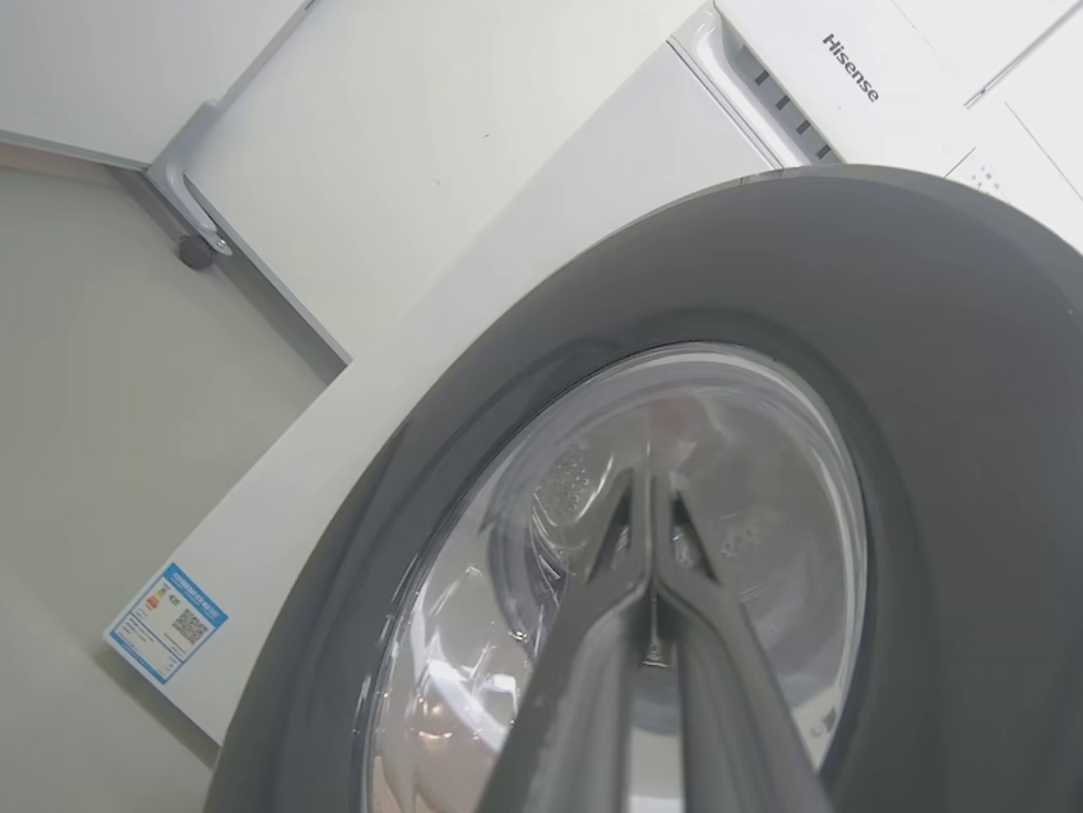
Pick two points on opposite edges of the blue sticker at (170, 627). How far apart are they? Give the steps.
True size ~ 6.0 cm
Endpoints: (139, 597), (196, 652)
Size in the image = sqrt((196 - 139)**2 + (652 - 597)**2) = 79 px
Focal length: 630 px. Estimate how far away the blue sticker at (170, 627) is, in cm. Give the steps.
Depth = focal length * true size / size in the image = 630 * 6.0 / 79 = 47.8 cm
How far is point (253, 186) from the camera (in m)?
0.928
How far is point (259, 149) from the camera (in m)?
0.916
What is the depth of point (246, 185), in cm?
92.9
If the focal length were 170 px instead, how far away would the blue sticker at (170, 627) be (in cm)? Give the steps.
Depth = focal length * true size / size in the image = 170 * 6.0 / 79 = 12.9 cm
